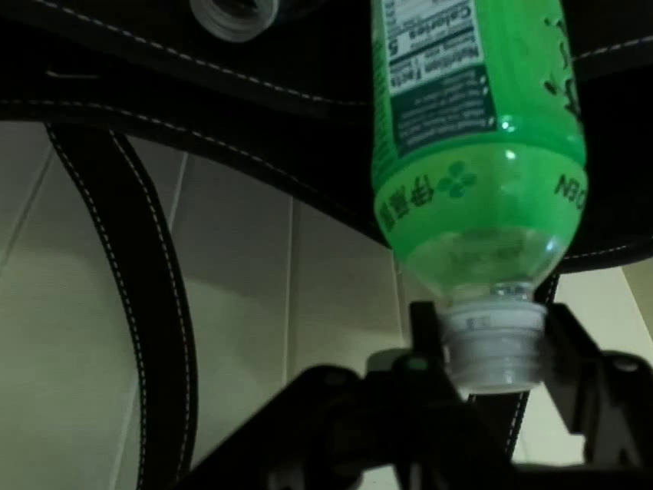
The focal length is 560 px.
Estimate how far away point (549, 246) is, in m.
0.150
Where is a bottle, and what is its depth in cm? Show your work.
Pixel: (479, 152)
Edges: (375, 196), (586, 196)
Apparent span = 586 - 375 = 211 px
Real span ≈ 5.8 cm
Distance from the camera = focal length * real span / apparent span = 560 * 5.8 / 211 = 15.4 cm
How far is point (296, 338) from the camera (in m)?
0.363
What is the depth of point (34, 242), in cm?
34.0
